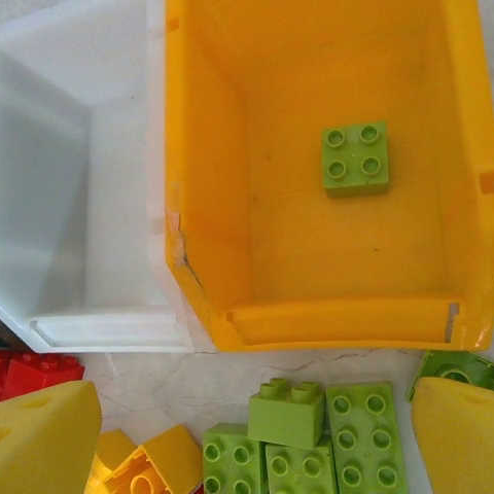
- If you compare how far the orange-yellow bin located at [336, 310] and the white bin located at [59, 206] are from the gripper's fingertips, which one is farther?
= white bin
- Does the straight-line distance between the gripper's fingertips and the green bricks exceed 200 mm?
= No.
